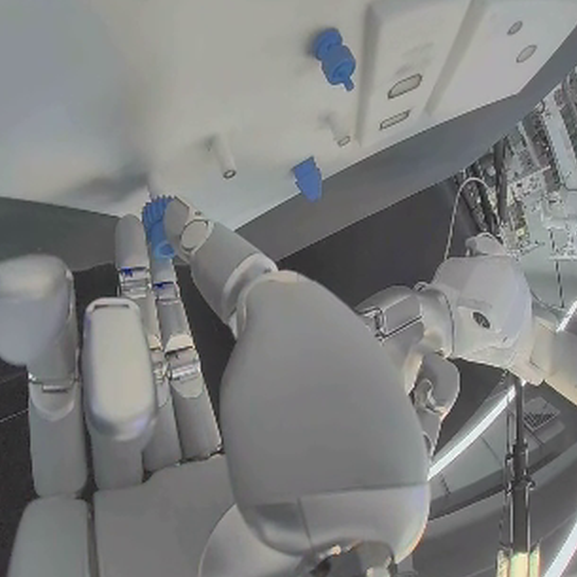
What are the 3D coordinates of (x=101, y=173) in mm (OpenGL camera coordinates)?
(-87, 47, -96)

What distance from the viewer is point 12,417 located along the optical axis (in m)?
0.301

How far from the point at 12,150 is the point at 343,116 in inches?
7.19

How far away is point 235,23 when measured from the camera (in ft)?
0.231

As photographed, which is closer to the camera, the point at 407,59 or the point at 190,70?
the point at 190,70

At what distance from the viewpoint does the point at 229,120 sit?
11.8 cm

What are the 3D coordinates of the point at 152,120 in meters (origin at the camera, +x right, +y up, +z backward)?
(-0.054, 0.059, -0.089)

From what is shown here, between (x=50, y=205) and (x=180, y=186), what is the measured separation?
8.0 centimetres

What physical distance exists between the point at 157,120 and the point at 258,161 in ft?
0.286

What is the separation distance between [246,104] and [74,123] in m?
0.078

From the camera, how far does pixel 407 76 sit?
0.131 m

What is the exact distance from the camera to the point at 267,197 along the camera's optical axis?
0.243m

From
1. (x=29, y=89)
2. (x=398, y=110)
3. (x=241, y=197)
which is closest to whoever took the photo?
(x=29, y=89)

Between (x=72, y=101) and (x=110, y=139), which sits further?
(x=110, y=139)

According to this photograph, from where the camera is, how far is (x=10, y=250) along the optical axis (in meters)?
0.091

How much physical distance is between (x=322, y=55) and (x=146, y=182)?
0.345ft

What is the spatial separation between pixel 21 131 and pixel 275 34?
3.88 inches

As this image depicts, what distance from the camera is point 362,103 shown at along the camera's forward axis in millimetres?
148

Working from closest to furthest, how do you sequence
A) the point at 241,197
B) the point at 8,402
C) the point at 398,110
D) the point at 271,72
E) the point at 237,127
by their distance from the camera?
1. the point at 271,72
2. the point at 237,127
3. the point at 398,110
4. the point at 241,197
5. the point at 8,402

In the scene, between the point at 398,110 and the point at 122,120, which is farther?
the point at 398,110

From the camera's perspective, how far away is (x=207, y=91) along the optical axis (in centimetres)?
9.3

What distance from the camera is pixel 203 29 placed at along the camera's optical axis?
0.066 m

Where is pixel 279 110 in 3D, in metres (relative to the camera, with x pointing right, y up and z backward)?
(-0.002, 0.078, -0.129)
